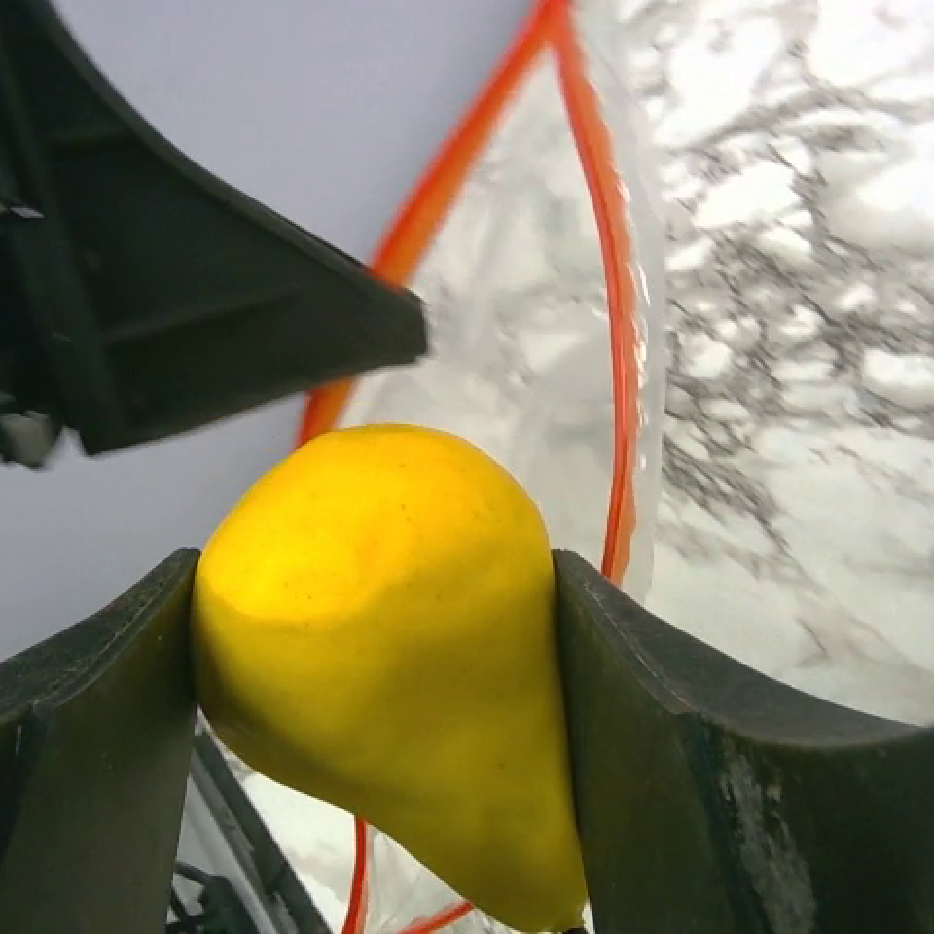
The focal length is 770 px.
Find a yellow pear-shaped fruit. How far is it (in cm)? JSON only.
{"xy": [376, 666], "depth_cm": 11.2}
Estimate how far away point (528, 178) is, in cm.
55.5
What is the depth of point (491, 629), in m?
0.117
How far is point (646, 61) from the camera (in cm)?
50.8
